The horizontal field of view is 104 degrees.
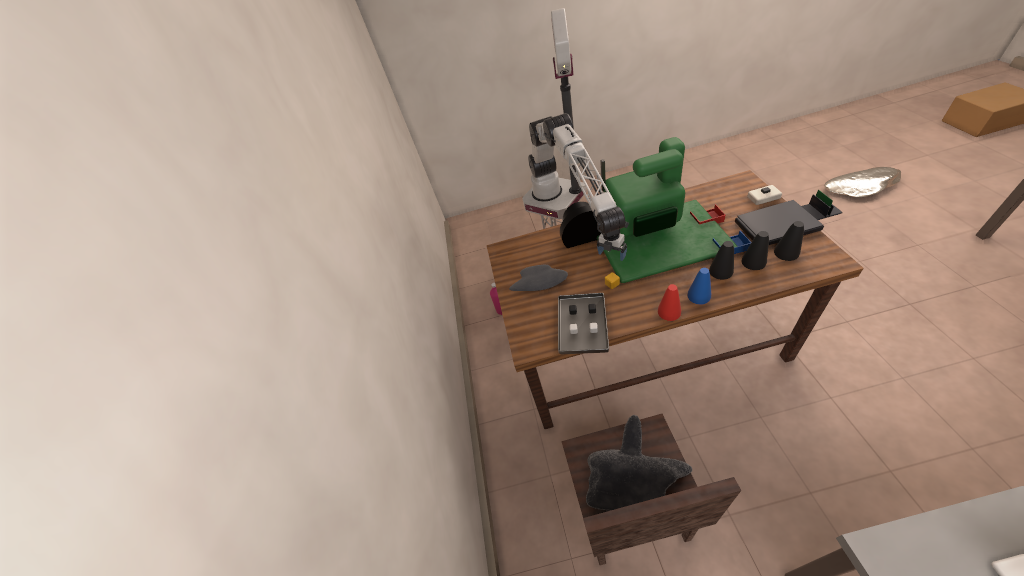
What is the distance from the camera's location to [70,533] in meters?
0.417

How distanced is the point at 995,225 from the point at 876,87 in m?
2.067

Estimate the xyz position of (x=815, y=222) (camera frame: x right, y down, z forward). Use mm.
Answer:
(1466, -316, 1955)

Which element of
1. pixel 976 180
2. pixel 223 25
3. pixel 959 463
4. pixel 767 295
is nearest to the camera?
pixel 223 25

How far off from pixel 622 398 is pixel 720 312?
35.11 inches

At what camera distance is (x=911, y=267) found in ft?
8.692

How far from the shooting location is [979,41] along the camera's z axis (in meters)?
3.761

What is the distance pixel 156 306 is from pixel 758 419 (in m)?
2.583

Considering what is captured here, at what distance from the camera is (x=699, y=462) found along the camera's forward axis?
7.035 feet

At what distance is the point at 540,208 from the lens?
273.4cm

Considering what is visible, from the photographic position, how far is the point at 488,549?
78.90 inches

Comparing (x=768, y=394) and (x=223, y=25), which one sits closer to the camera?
(x=223, y=25)

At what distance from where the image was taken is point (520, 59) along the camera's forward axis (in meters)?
3.118

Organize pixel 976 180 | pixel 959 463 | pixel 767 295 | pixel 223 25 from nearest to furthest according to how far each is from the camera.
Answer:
pixel 223 25, pixel 767 295, pixel 959 463, pixel 976 180

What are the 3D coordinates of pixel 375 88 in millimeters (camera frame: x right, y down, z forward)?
(-844, -1234, 2503)

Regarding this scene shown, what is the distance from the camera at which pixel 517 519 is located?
2138 millimetres

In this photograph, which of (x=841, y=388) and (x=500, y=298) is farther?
(x=841, y=388)

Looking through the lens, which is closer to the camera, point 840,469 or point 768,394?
point 840,469

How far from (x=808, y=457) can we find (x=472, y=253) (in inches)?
105.70

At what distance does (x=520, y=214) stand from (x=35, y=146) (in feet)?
11.310

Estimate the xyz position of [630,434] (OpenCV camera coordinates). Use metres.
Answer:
(0.505, 0.624, 1.725)

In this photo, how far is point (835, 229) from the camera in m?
2.976

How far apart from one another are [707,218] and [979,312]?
5.903 ft
